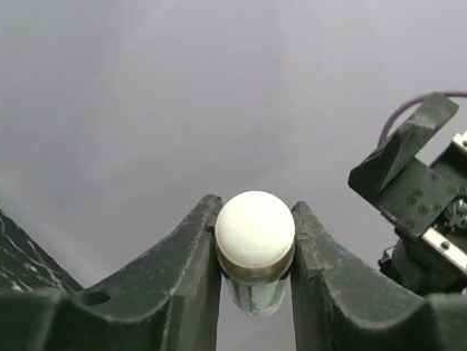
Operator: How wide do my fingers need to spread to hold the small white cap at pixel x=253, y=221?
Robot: about 18 millimeters
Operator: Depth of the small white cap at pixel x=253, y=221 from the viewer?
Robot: about 108 millimeters
